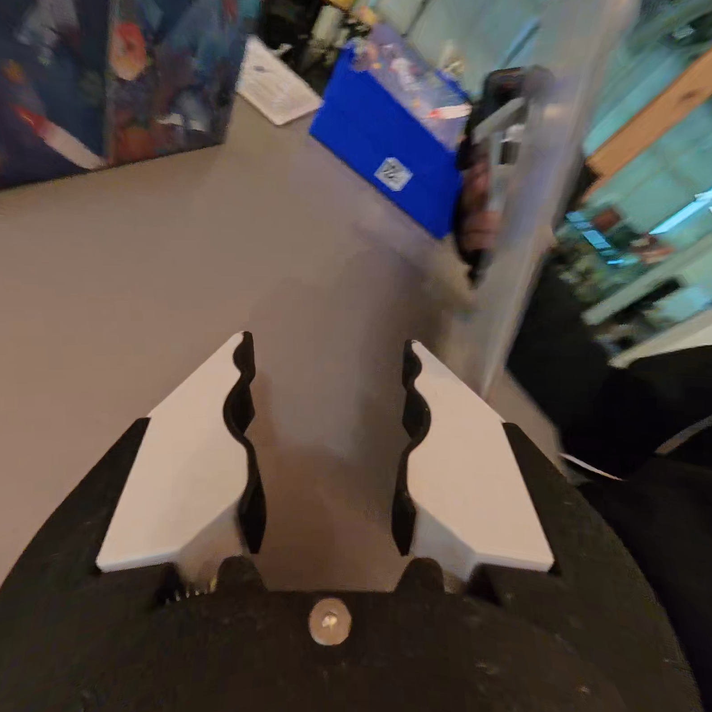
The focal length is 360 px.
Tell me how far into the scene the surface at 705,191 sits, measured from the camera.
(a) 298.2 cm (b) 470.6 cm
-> b
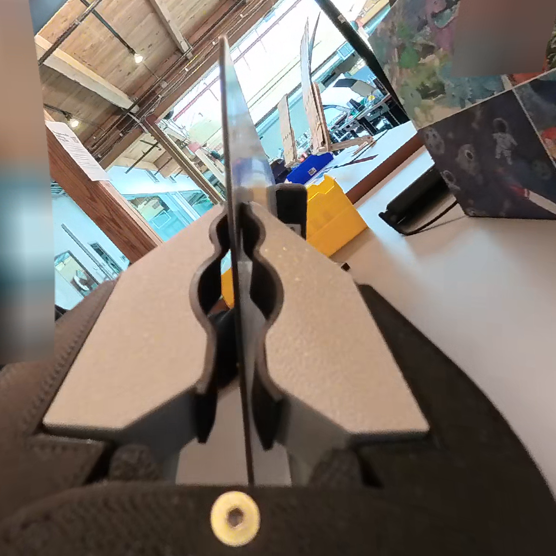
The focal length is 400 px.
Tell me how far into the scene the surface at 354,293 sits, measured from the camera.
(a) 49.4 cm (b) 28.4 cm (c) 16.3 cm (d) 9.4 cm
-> d
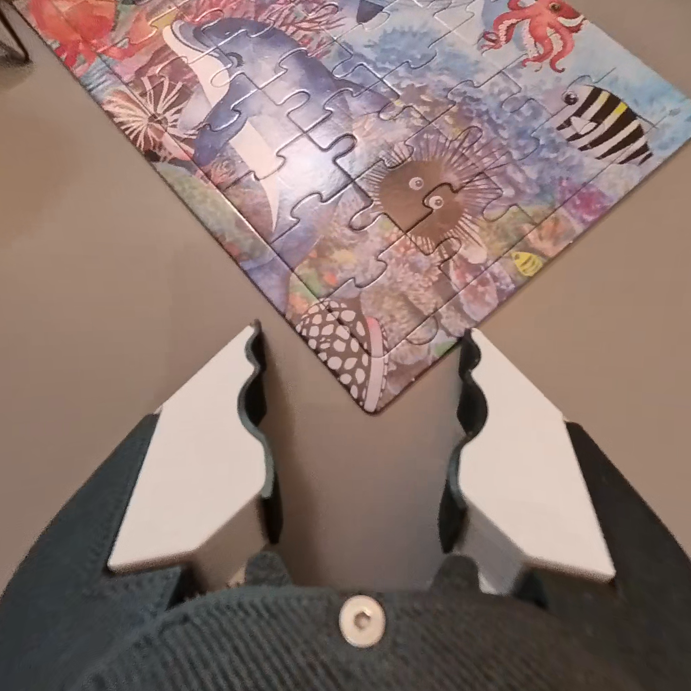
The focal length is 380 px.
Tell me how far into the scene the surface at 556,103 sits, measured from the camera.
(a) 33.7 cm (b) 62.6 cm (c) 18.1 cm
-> c
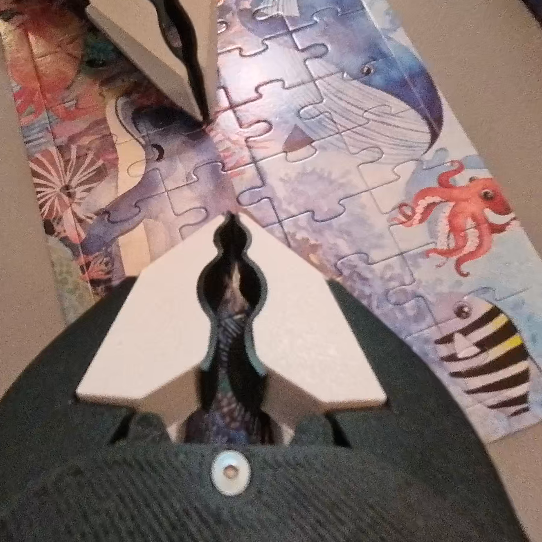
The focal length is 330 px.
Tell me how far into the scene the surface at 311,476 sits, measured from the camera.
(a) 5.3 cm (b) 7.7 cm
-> a
